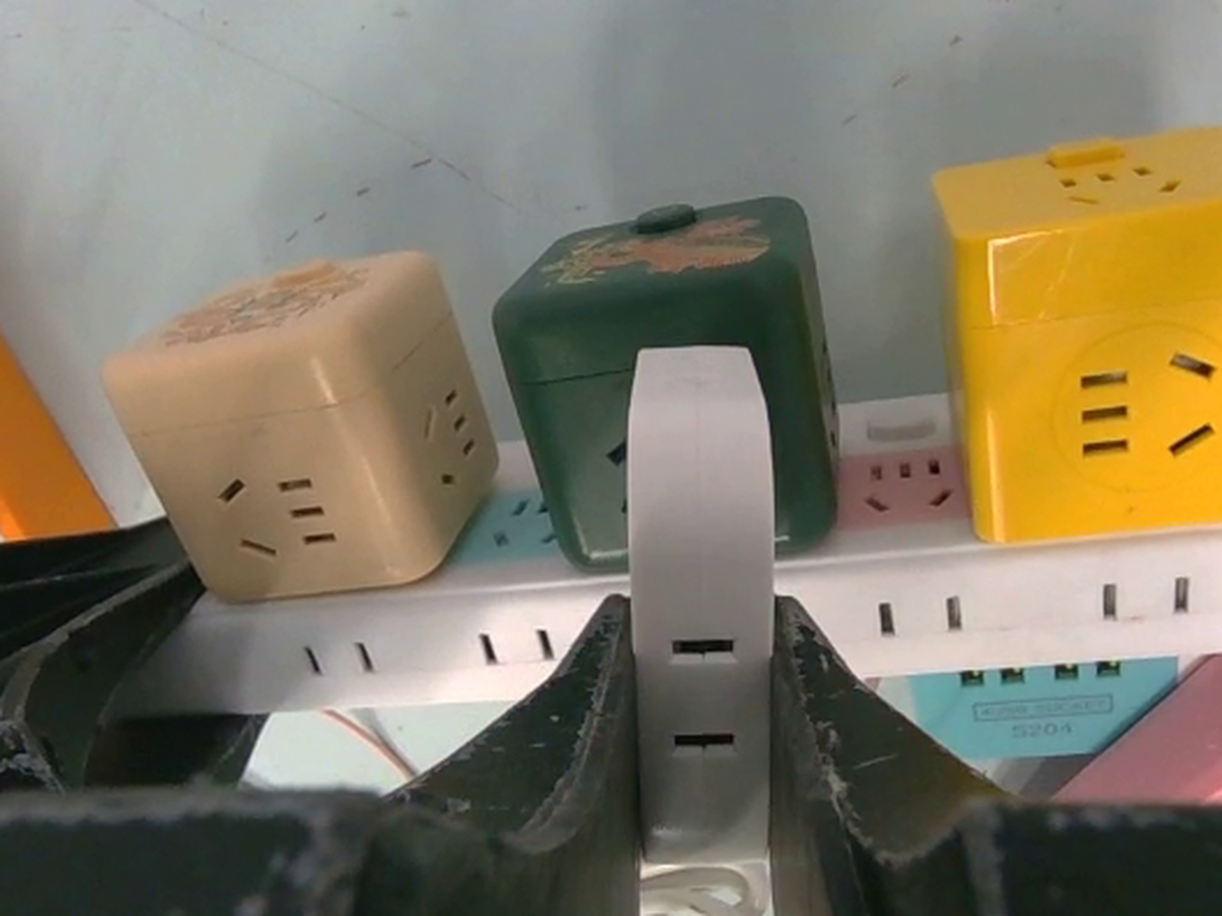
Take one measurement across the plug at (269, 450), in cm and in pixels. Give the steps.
Actual size ≈ 7.0 cm
Edges: (154, 489), (473, 382)
Size in pixels = √((473 − 154)² + (489 − 382)²) = 336 px
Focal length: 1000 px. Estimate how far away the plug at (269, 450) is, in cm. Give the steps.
Depth = focal length × actual size / size in pixels = 1000 × 7.0 / 336 = 20.8 cm
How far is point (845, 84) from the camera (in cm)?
24.8
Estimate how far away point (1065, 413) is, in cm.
17.4
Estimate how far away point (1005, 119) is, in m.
0.244
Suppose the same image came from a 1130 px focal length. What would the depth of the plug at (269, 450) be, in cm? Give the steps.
Depth = focal length × actual size / size in pixels = 1130 × 7.0 / 336 = 23.5 cm
